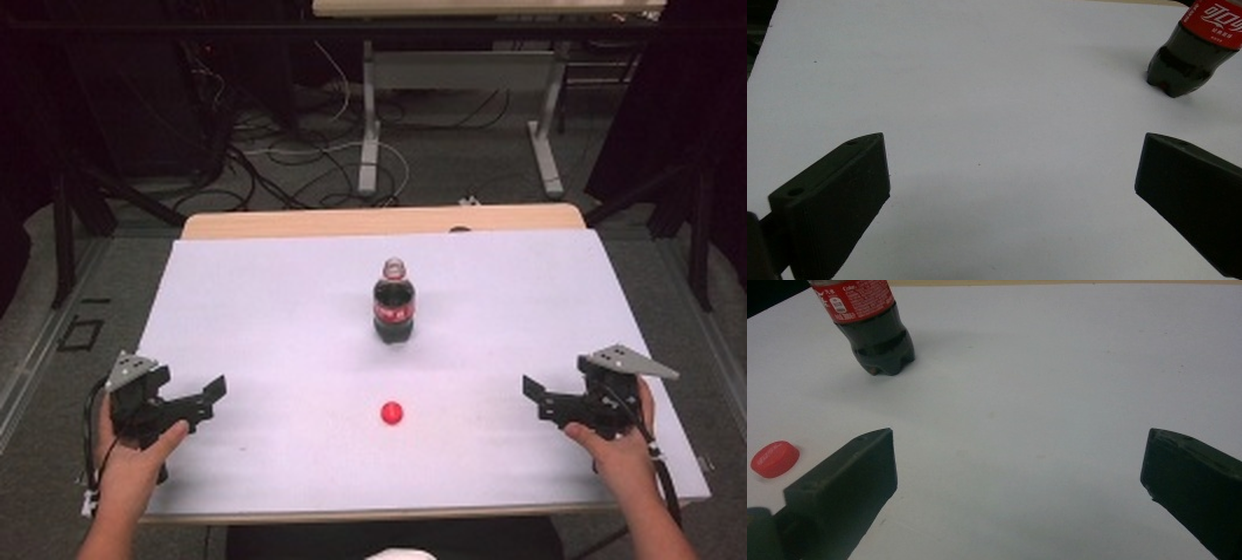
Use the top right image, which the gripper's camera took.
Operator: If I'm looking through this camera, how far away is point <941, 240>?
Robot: 14.5 centimeters
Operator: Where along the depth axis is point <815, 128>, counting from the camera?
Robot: 17.1 centimeters
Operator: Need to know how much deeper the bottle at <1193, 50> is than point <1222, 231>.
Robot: 18.7 centimeters
